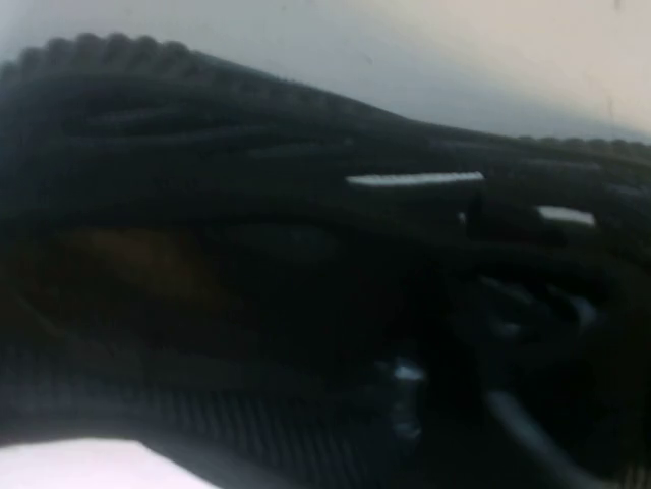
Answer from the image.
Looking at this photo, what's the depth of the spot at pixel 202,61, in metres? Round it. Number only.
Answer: 0.15
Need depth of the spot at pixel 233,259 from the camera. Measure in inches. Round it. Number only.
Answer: 6
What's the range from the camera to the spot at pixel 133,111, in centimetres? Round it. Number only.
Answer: 14
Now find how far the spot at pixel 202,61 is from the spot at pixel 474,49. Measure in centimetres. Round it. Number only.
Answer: 7
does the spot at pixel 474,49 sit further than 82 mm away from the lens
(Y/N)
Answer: Y
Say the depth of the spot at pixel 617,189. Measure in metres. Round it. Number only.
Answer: 0.15
